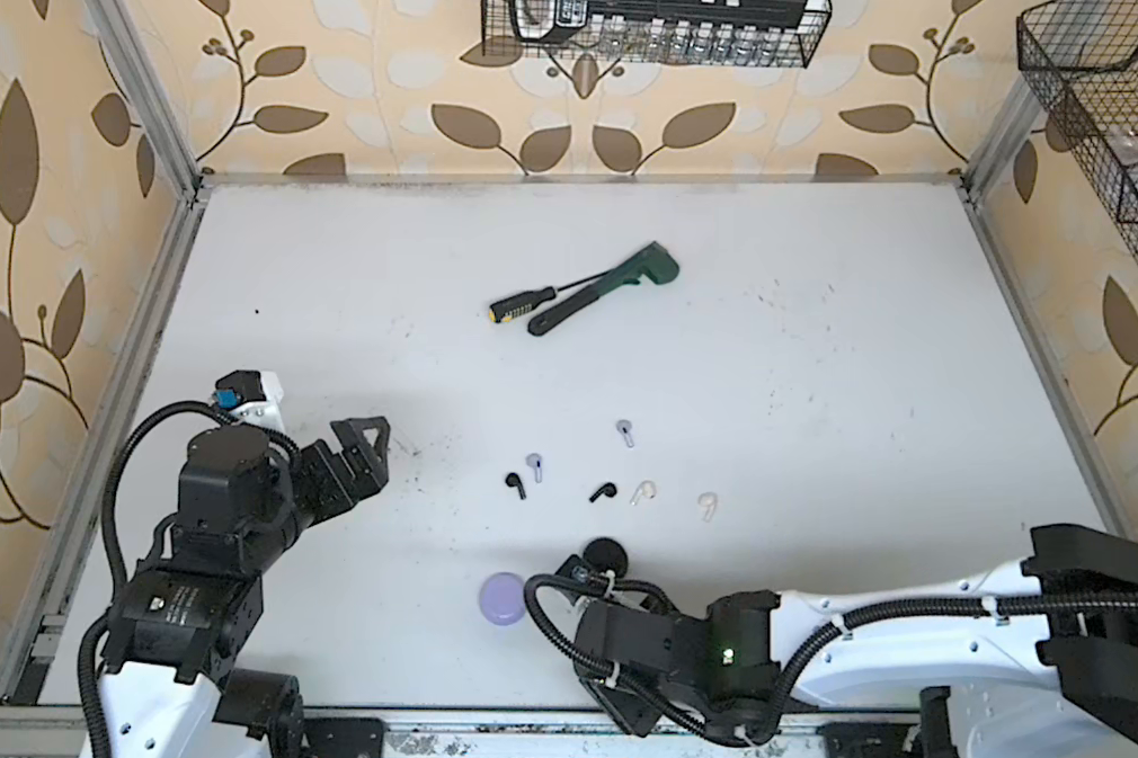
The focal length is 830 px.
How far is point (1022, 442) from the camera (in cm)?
96.0
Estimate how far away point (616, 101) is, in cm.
114.8
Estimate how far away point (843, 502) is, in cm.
91.3
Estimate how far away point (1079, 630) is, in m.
0.470
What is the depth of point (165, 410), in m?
0.696
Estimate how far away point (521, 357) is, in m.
1.036
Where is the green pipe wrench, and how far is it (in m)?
(655, 264), 1.109 m
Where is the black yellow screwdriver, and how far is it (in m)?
(500, 312), 1.051 m
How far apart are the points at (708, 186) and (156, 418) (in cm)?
81.5
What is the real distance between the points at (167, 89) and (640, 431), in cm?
78.8
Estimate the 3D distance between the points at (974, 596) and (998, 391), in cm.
60.4
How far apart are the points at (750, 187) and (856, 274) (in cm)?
20.3
